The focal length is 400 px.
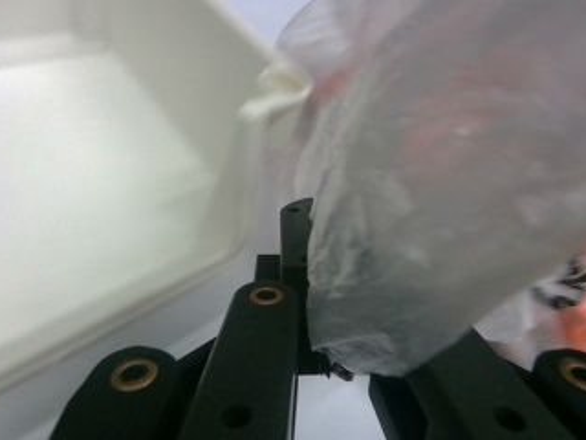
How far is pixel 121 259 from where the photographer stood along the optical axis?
174 millimetres

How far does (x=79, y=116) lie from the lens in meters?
0.215

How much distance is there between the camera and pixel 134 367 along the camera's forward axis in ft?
0.200

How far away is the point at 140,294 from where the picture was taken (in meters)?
0.166

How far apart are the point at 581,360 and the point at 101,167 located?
20.3 cm

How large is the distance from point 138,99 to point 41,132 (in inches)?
2.23

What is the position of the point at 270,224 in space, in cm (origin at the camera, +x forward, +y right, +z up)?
(20.7, -1.2, -0.2)

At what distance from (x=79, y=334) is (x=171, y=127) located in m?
0.124

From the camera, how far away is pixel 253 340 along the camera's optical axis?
6.3cm

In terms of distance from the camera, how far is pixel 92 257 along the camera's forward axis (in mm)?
170

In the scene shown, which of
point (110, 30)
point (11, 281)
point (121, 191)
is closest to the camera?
point (11, 281)

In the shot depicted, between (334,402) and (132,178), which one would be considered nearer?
(334,402)

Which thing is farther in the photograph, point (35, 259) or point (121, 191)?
point (121, 191)

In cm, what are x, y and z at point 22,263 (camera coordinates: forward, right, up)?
(16.0, -11.2, -1.8)

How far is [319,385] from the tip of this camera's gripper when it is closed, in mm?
82

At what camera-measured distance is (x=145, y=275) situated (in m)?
0.172

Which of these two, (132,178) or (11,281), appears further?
(132,178)

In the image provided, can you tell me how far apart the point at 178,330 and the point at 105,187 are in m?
0.082

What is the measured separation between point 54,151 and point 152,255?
7.9 centimetres

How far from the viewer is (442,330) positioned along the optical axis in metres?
0.066

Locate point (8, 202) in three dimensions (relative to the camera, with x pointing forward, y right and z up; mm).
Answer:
(174, -128, 8)

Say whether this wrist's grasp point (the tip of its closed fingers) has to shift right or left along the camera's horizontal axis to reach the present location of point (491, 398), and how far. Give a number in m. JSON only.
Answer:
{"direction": "right", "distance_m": 0.021}

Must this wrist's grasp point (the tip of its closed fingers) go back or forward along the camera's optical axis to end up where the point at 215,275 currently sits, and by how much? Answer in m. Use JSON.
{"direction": "forward", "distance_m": 0.068}

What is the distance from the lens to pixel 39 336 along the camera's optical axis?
146mm

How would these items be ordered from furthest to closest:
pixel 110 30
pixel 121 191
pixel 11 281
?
pixel 110 30
pixel 121 191
pixel 11 281

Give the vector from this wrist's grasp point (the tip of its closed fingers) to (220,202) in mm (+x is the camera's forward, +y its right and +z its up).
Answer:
(44, -35, 15)

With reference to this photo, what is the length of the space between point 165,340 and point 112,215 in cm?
6.6
